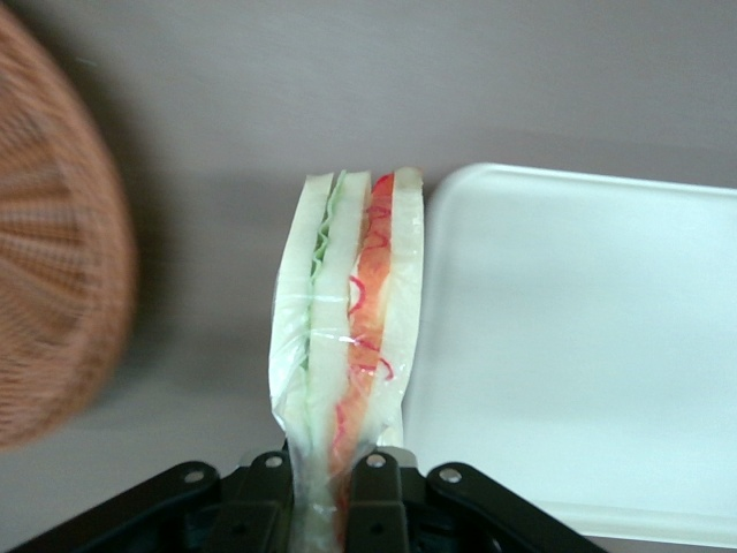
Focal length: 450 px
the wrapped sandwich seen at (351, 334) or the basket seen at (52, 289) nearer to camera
wrapped sandwich

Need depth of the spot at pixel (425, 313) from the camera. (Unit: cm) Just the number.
29.3

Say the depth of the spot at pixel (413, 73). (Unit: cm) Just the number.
24.8

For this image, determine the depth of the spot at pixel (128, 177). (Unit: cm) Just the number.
26.7

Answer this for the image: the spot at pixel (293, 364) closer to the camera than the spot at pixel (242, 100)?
yes

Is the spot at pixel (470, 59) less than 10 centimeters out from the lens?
no

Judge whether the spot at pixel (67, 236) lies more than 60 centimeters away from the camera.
no

